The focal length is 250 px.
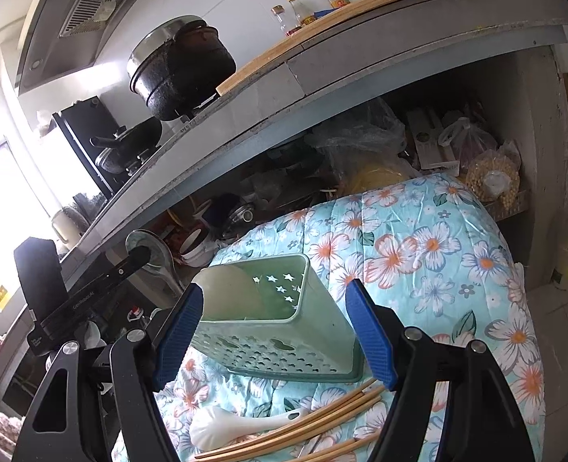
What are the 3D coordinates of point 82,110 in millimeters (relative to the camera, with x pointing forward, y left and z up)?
(836, 1027, 610)

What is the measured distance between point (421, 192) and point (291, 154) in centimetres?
52.7

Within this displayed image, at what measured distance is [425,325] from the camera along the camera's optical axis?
7.82 inches

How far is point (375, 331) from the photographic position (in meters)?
0.08

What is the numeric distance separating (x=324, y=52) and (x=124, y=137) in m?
0.71

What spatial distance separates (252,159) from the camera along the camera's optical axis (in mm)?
896

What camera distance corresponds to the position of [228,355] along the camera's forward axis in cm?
23.0

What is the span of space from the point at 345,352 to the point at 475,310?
0.13 meters

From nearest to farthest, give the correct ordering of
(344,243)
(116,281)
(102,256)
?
(116,281) → (344,243) → (102,256)

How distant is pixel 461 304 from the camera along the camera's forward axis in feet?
0.62

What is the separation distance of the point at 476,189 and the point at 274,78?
1.462 ft

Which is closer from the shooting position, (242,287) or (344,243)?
(242,287)

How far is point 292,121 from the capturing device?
358 millimetres

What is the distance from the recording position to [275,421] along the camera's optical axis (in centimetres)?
20.7

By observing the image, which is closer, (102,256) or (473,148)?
(473,148)

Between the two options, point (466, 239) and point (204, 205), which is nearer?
point (466, 239)

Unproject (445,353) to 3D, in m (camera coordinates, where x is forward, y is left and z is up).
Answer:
(0.069, -0.060, -0.045)

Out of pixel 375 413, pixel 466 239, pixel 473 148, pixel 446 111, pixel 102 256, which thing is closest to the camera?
pixel 375 413

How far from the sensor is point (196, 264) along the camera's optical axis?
897 millimetres

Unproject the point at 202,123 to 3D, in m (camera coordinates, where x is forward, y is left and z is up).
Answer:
(0.356, 0.130, 0.172)

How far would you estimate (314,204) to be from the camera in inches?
24.89

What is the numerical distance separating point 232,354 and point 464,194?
1.219ft

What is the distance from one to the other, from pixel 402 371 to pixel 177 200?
57.5cm
